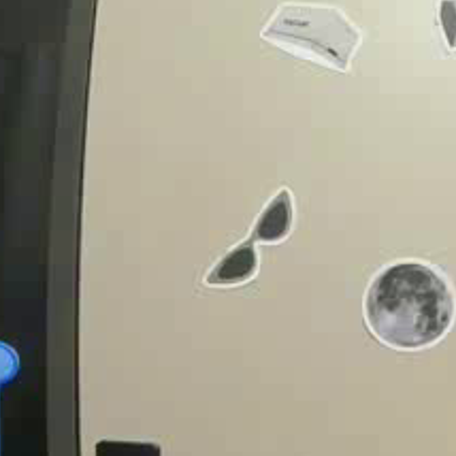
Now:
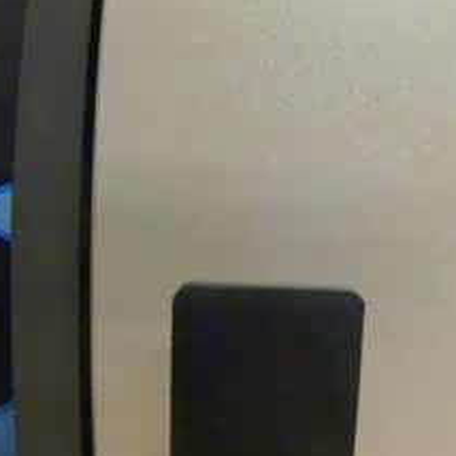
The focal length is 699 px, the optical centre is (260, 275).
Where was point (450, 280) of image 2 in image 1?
[215, 443]
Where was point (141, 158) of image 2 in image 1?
[89, 394]
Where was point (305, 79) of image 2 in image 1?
[150, 362]
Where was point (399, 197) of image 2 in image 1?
[190, 410]
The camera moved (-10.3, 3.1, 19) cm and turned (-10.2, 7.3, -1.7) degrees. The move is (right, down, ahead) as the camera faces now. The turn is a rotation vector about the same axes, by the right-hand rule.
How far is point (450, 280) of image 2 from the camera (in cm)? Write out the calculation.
In image 1: (215, 443)
Lens distortion: too large to triangulate
Estimated depth ≈ 13.7 cm
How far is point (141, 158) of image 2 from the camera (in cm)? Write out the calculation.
In image 1: (89, 394)
Lens distortion: too large to triangulate
Estimated depth ≈ 13.2 cm
